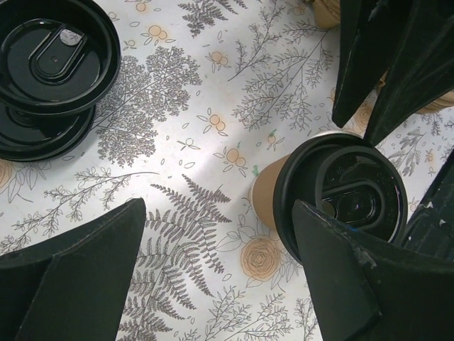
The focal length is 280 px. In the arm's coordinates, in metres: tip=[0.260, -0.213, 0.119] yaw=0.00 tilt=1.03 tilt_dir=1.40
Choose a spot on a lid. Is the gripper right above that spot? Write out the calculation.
Lid: pixel (60, 57)
Going straight down, the gripper lands at: (189, 207)
Gap right in the image ≈ -0.099 m
Gap up in the image ≈ 0.103 m
Image right, in the arm's axes = (cos(yaw), sin(yaw)) = (cos(0.00), sin(0.00)) = (1.000, 0.000)
Image up, in the arm's axes = (-sin(yaw), cos(yaw)) = (0.000, 1.000)
Move = gap right × image right + gap up × image up = -0.099 × (1.000, 0.000) + 0.103 × (0.000, 1.000) = (-0.099, 0.103) m
New position = tip + move = (0.260, -0.213) + (-0.099, 0.103) = (0.161, -0.110) m
Distance to move = √((-0.099)² + 0.103²) = 0.143 m
Lined up (within 0.02 m)? 0.143 ≥ 0.02, so no
